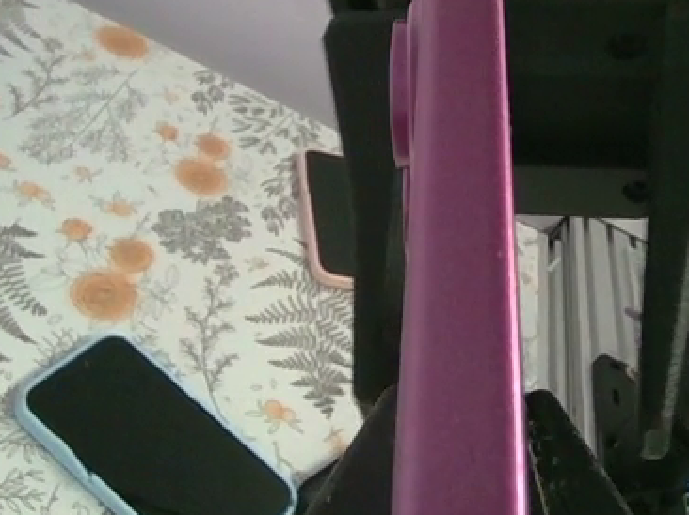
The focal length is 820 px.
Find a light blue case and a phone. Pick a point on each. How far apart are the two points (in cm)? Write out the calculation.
Light blue case: pixel (34, 427), depth ≈ 42.2 cm
Phone: pixel (202, 497), depth ≈ 43.5 cm
Offset across the image ≈ 9.3 cm
Depth offset = 43.5 - 42.2 = 1.3 cm
Straight-line distance = √(offset across the image² + depth offset²) = √(9.3² + 1.3²) = 9.4 cm
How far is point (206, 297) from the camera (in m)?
0.552
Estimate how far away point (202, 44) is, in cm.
81.2
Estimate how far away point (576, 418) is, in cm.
63.4
